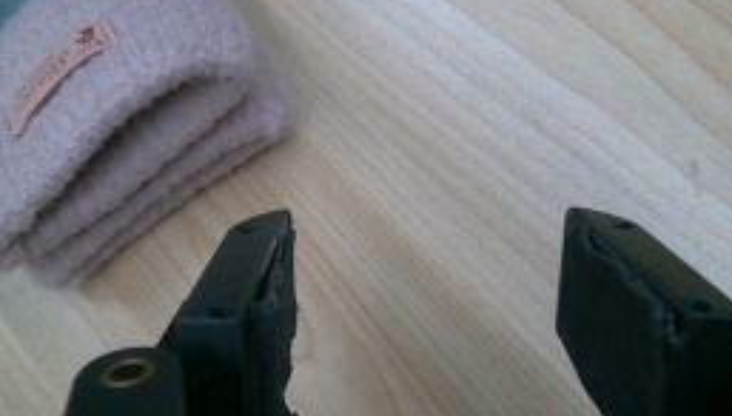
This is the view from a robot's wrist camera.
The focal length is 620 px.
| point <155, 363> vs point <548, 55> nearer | point <155, 363> |
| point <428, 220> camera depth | 6 inches |
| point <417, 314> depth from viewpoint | 6 inches |
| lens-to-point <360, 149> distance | 7 inches |
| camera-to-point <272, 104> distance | 6 inches |
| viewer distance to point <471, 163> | 6 inches |
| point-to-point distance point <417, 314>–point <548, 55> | 3 inches |
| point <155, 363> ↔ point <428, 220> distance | 4 inches |
